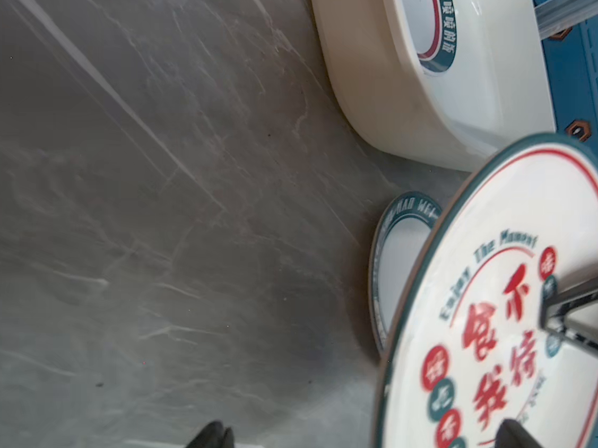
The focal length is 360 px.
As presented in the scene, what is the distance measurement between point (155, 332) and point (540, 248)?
195mm

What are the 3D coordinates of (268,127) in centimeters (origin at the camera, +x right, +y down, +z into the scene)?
(-1.9, -6.1, 25.3)

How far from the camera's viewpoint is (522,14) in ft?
1.732

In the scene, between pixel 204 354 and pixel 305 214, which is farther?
pixel 305 214

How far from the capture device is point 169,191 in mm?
203

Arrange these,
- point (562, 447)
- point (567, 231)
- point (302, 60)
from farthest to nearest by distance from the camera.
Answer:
point (302, 60) → point (562, 447) → point (567, 231)

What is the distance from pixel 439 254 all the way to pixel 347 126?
0.210m

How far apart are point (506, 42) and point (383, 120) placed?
445 mm

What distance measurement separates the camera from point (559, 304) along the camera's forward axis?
0.172 metres

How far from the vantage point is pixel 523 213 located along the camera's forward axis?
146mm

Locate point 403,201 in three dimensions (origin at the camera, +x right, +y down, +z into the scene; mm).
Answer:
(97, -20, 319)

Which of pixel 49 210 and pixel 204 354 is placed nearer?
pixel 49 210

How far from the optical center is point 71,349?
6.54 inches

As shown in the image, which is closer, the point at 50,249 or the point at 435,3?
the point at 50,249

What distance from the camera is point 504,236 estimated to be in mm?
143

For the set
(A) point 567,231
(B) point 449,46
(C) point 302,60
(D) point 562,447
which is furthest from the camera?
(B) point 449,46

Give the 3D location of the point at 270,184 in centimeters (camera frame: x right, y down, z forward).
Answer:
(-1.7, -2.4, 24.6)

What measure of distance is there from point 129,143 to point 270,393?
5.89 inches

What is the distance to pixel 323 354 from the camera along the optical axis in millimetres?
249

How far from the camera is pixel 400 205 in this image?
31.8 cm

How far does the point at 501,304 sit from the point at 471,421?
52mm

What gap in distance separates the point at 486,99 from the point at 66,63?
0.553m

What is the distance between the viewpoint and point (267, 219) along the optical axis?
9.41 inches
